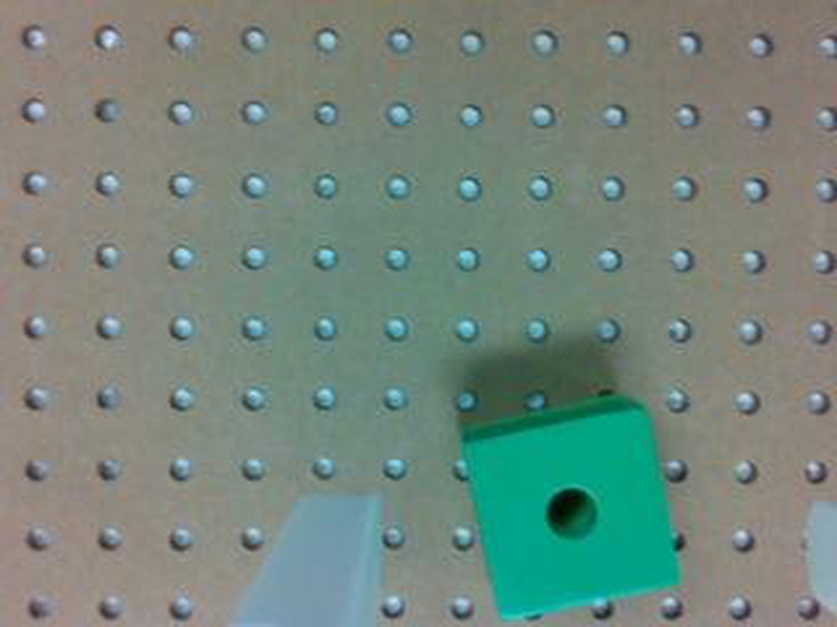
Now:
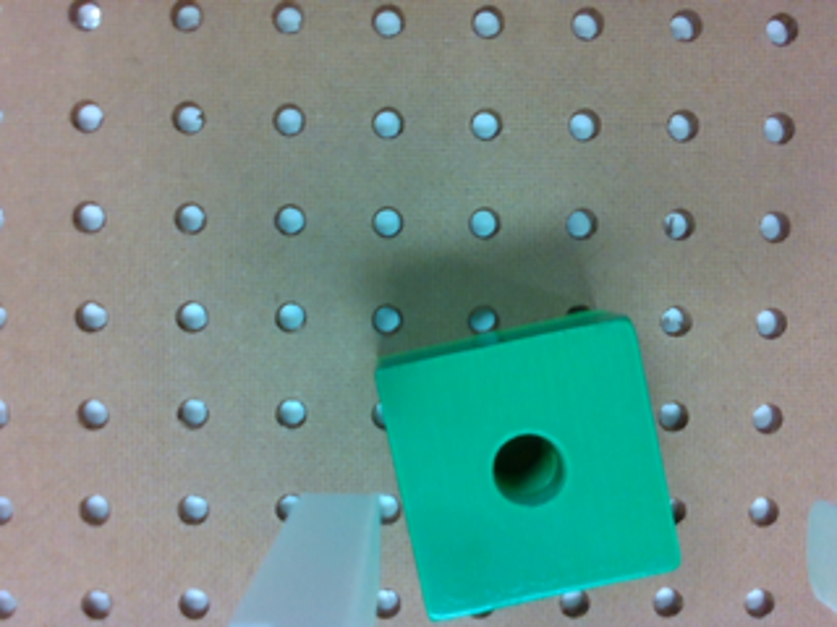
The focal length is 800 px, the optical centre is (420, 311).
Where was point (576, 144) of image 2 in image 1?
[604, 274]
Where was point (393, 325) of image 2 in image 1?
[469, 403]
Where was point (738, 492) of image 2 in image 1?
[724, 527]
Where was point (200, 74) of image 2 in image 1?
[333, 226]
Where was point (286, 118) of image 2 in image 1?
[394, 256]
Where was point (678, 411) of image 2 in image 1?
[680, 467]
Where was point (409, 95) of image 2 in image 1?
[483, 240]
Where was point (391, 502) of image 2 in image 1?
[465, 534]
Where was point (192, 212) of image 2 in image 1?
[325, 323]
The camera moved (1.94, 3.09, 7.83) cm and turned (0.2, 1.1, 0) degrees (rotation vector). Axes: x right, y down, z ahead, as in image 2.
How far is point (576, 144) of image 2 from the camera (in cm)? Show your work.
Match in image 1: (604, 274)
Lens distortion: small
With the camera's turn undone = (604, 274) rotated by (-0.2, -1.1, 0) degrees = (588, 277)
Shift in y = 277 − 144 = 133 px
Pixels from centre = 277 − 311 = -34 px
Depth = (focal length × move down − pixels from centre × move ahead) ÷ shift = (800 × 3.09 − (-34) × 7.83) ÷ 133 = (2472 − (-266.22)) ÷ 133 = 2738.22 ÷ 133 = 20.6 cm
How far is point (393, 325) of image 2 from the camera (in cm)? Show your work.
Match in image 1: (469, 403)
Lens distortion: small
With the camera's turn undone = (469, 403) rotated by (-0.2, -1.1, 0) degrees = (454, 406)
Shift in y = 406 − 325 = 81 px
Pixels from centre = 406 − 311 = 95 px
Depth = (focal length × move down − pixels from centre × move ahead) ÷ shift = (800 × 3.09 − 95 × 7.83) ÷ 81 = (2472 − 743.85) ÷ 81 = 1728.15 ÷ 81 = 21.3 cm
